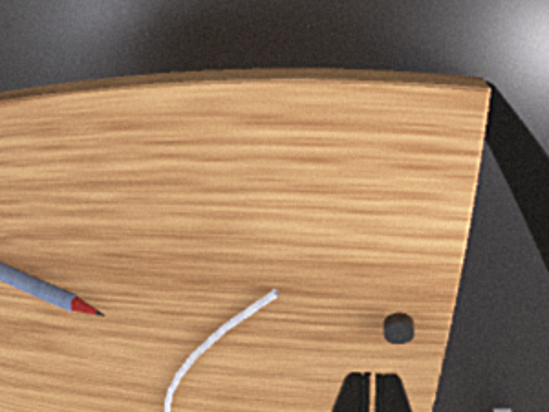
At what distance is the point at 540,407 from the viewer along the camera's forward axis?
1.652 metres

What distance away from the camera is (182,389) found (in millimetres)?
445

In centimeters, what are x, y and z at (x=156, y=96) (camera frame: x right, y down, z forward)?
(-7.6, -6.9, 29.4)

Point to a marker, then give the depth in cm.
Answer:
[35, 286], 38.9 cm

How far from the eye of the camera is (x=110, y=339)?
426mm

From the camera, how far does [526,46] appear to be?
3.332 ft

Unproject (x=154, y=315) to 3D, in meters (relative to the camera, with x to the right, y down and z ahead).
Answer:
(-0.105, 0.092, 0.396)

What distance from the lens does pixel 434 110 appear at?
265 millimetres

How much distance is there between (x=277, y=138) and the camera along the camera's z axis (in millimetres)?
294

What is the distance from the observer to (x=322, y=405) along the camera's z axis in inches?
16.57

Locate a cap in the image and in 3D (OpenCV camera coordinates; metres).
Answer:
(398, 328), at (0.091, 0.092, 0.340)

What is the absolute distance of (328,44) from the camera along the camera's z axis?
3.694 feet
